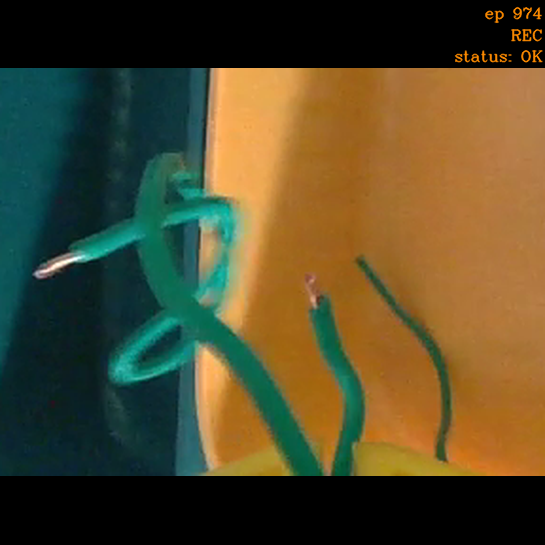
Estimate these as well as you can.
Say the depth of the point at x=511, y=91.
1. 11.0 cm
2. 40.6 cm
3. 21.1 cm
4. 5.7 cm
3. 21.1 cm
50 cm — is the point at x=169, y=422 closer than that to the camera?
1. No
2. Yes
2. Yes
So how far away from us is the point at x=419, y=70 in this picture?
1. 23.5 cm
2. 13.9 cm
1. 23.5 cm
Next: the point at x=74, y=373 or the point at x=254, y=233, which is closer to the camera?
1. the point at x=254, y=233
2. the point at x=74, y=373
1. the point at x=254, y=233
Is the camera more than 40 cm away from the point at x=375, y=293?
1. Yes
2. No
2. No
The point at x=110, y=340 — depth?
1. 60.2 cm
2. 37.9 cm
2. 37.9 cm
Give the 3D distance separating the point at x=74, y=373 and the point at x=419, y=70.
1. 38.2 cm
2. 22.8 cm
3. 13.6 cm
2. 22.8 cm
